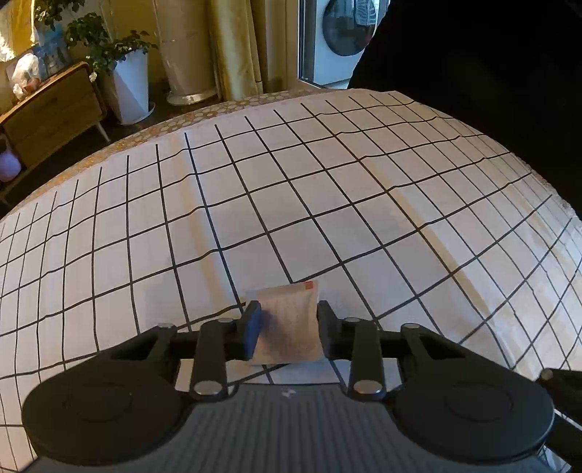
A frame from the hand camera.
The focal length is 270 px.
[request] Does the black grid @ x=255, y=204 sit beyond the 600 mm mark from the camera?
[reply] no
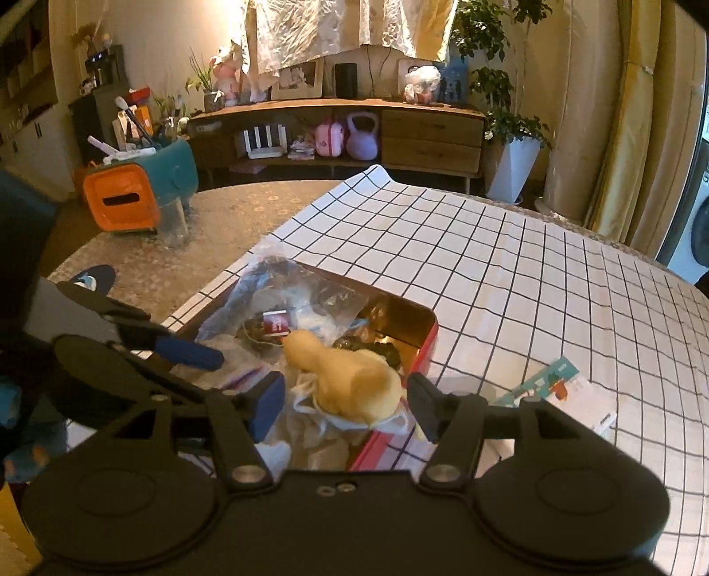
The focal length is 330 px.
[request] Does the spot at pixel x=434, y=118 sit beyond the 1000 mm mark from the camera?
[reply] yes
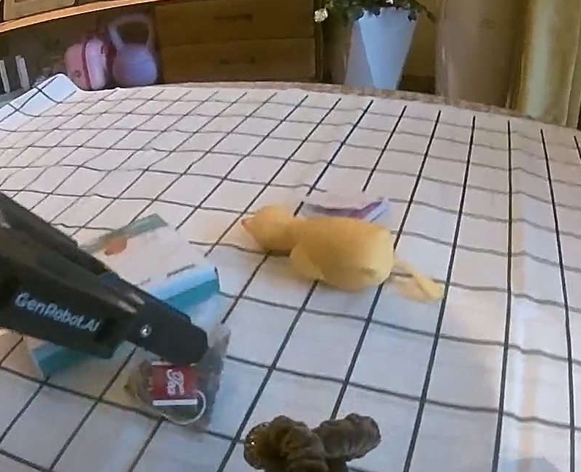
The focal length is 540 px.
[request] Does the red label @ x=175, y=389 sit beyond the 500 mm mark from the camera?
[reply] no
